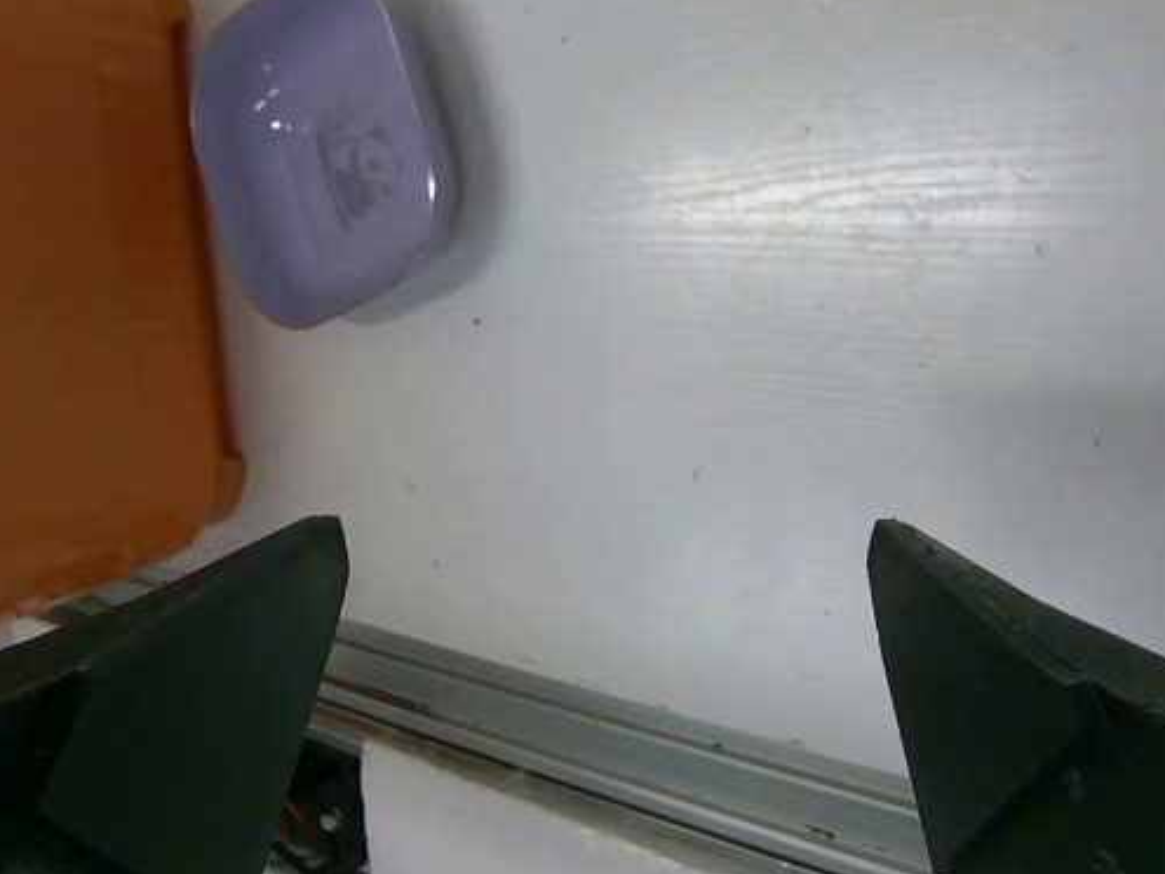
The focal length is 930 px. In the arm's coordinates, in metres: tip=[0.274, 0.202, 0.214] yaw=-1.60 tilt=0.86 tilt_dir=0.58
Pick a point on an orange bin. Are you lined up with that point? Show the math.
Orange bin: pixel (45, 417)
Where the gripper would land if lowered straight down: (952, 382)
Gap right in the image ≈ -0.373 m
Gap up in the image ≈ -0.033 m
Image right, in the arm's axes = (cos(yaw), sin(yaw)) = (cos(-1.60), sin(-1.60)) = (-0.029, -1.000)
Image up, in the arm's axes = (-sin(yaw), cos(yaw)) = (1.000, -0.029)
Move = gap right × image right + gap up × image up = -0.373 × (-0.029, -1.000) + (-0.033) × (1.000, -0.029) = (-0.022, 0.374) m
New position = tip + move = (0.274, 0.202) + (-0.022, 0.374) = (0.252, 0.576) m
Distance to move = √((-0.022)² + 0.374²) = 0.375 m
Lined up (within 0.02 m)? 0.375 ≥ 0.02, so no
